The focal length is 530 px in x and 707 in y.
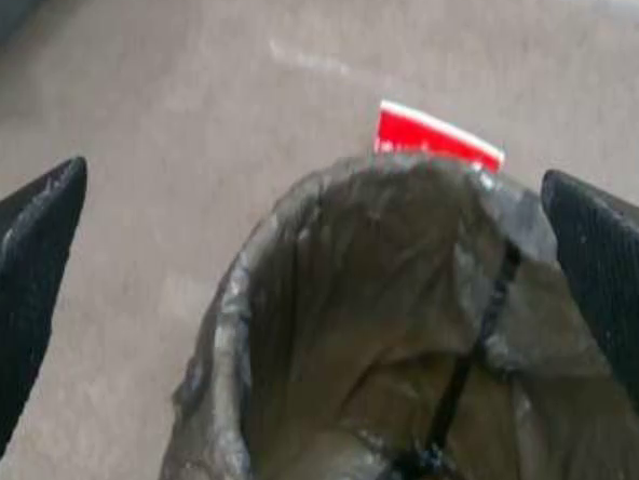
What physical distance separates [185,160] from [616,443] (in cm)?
51.0

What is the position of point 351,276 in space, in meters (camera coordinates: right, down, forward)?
(0.020, 0.018, 0.365)

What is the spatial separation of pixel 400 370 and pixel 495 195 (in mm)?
157

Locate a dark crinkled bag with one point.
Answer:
(381, 356)

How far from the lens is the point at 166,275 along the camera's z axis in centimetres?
56.8

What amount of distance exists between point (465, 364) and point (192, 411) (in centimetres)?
24.0

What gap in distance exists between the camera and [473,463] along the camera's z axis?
45.4cm

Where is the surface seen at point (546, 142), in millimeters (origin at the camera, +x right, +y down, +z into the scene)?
(335, -111, 833)

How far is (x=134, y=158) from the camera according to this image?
2.160 feet

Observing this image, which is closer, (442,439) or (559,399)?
(559,399)

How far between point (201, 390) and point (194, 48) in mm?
659

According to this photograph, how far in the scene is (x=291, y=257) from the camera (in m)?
0.304

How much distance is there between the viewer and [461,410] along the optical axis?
0.443 metres

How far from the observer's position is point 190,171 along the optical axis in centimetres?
66.3

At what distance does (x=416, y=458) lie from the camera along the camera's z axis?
1.633 feet

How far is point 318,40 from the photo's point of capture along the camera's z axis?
2.903 feet

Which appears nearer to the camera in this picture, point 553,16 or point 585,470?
point 585,470

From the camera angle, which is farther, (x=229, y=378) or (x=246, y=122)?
(x=246, y=122)
